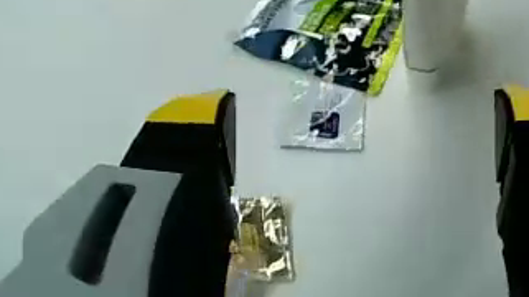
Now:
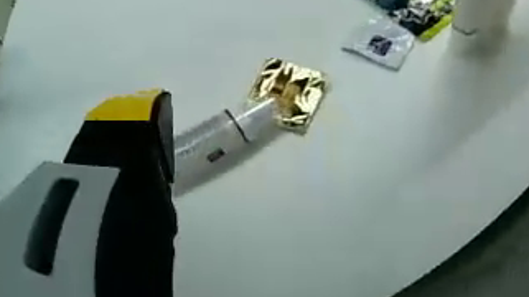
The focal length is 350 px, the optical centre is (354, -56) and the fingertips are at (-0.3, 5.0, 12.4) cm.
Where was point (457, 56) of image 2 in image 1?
[428, 102]
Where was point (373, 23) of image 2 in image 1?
[303, 96]
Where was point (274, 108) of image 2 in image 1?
[240, 265]
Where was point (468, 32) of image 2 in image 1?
[431, 68]
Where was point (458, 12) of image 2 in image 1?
[410, 45]
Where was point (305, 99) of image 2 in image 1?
[274, 238]
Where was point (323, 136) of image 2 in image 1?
[313, 272]
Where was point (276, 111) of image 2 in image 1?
[245, 268]
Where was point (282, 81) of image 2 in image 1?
[235, 227]
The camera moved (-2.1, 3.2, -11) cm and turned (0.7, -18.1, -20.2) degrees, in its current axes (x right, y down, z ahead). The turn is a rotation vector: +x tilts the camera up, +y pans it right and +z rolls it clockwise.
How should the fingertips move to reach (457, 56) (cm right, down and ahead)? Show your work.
In image 1: (428, 102)
Lens distortion: significant, but it mostly cancels in the depth
With the camera's turn undone = (428, 102) rotated by (-0.7, 18.1, 20.2) degrees = (484, 161)
Disparity in y = 161 - 56 = 105 px
Pixels from centre = 161 - (-56) = 217 px
Depth = (focal length × move down - pixels from centre × move ahead) / disparity = (350 × 3.2 - 217 × (-11)) / 105 = (1120 - (-2387)) / 105 = 3507 / 105 = 33.4 cm
Right of the camera ≈ 10.5 cm
Down from the camera ≈ 11.5 cm
From the fingertips = (right, down, depth) - fingertips = (10.5, 11.5, 33.4) - (-0.3, 5.0, 12.4) = (10.8, 6.5, 21.0) cm
Would the fingertips close on that exact spot? no
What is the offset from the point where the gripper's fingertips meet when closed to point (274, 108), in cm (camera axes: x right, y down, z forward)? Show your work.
In image 1: (240, 265)
Lens distortion: too large to triangulate
Estimated depth ≈ 26.9 cm
Right of the camera ≈ -6.8 cm
Down from the camera ≈ 13.9 cm
From the fingertips = (right, down, depth) - fingertips = (-6.8, 13.9, 26.9) - (-0.3, 5.0, 12.4) = (-6.5, 8.9, 14.5) cm
Would the fingertips close on that exact spot? no
